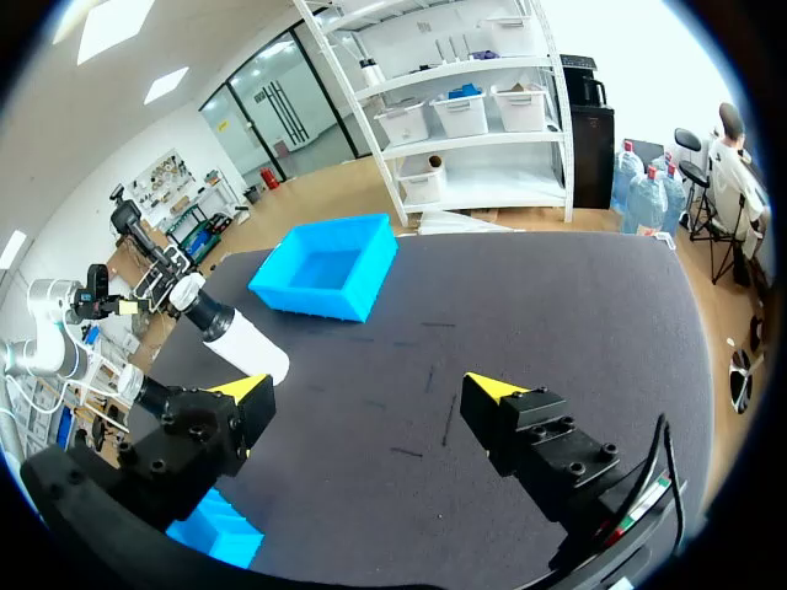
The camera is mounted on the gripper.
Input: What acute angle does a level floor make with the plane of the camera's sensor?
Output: 45 deg
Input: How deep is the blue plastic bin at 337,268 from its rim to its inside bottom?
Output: 0.068 m
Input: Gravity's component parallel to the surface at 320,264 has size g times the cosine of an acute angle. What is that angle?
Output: 87 deg
